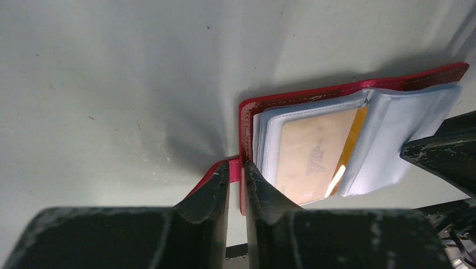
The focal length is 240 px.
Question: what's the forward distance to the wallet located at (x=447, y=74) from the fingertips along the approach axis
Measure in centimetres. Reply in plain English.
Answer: The along-axis distance from the fingertips to the wallet located at (x=447, y=74) works out to 4.9cm.

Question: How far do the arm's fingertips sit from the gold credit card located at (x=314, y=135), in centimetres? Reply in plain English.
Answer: The gap between the jaw tips and the gold credit card located at (x=314, y=135) is about 5.0cm.

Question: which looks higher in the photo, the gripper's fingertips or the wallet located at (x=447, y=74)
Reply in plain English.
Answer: The wallet located at (x=447, y=74) is higher in the photo.

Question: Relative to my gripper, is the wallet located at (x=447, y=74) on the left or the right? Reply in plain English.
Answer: Aligning the TCP with the wallet located at (x=447, y=74) requires a shift to the right.

